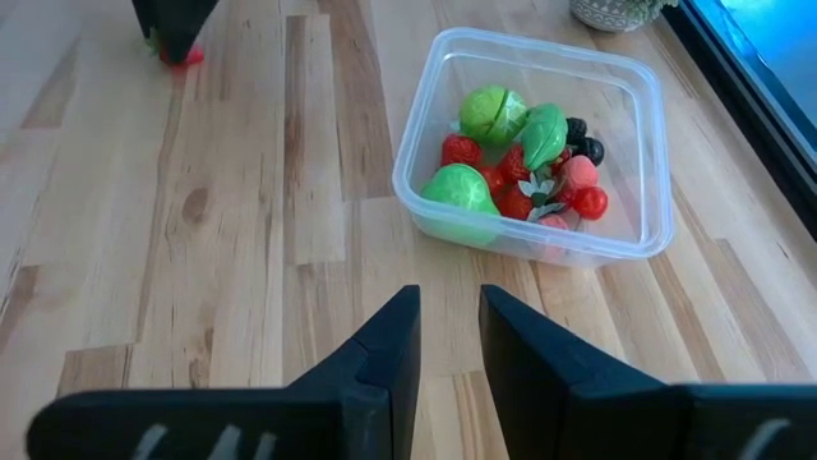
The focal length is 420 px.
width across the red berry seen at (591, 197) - 25mm.
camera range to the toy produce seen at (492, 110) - 311mm.
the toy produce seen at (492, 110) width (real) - 48mm.
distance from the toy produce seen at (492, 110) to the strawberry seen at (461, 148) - 36mm.
